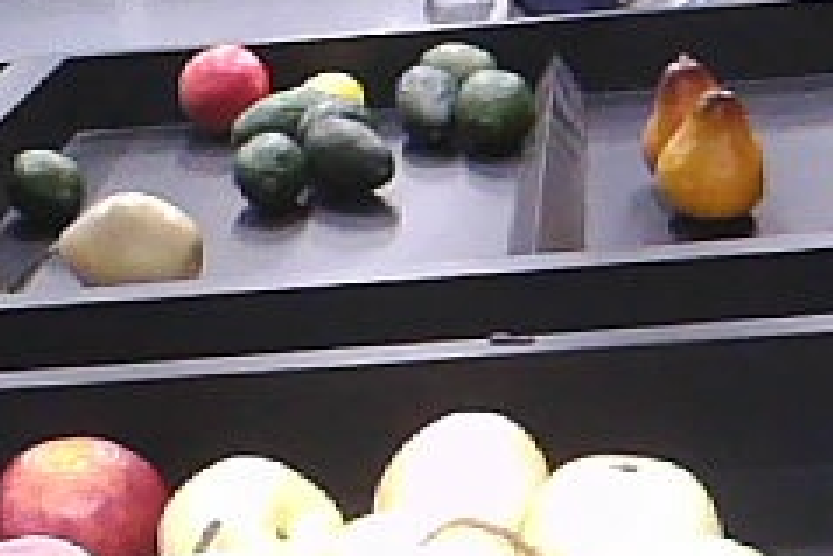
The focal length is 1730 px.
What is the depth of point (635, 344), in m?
0.807
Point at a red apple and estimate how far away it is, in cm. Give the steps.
Position in the image: (222, 75)
Opposite edges: (187, 117), (251, 52)
Size in pixels = √((251 - 187)² + (117 - 52)²) = 91 px
Actual size ≈ 8.0 cm
Depth = focal length · actual size / size in pixels = 1730 · 8.0 / 91 = 152.1 cm
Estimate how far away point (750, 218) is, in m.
1.190
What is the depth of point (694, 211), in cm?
118.5
